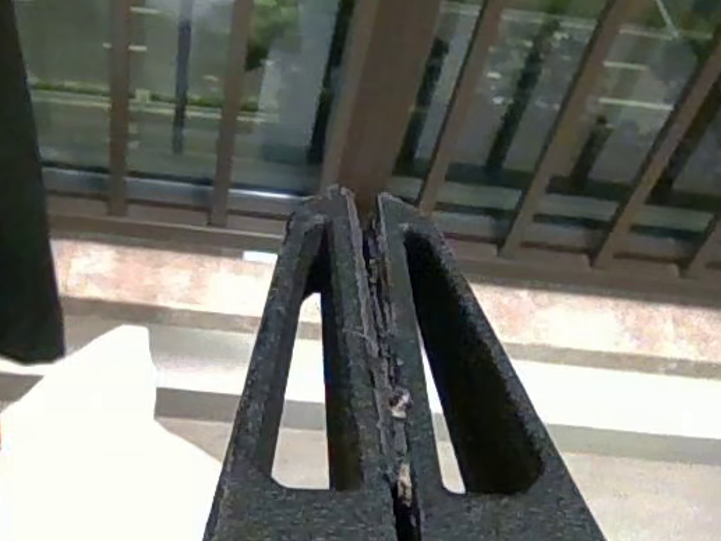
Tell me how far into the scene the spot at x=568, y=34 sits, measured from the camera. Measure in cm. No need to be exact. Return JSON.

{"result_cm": 97}

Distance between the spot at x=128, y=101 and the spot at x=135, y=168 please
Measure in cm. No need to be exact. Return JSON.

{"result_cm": 11}

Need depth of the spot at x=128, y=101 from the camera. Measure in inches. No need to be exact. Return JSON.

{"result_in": 40}

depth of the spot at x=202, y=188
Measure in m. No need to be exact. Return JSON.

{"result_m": 1.14}

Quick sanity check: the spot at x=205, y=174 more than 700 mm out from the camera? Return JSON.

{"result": true}

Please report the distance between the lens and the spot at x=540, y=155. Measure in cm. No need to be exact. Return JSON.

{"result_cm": 109}

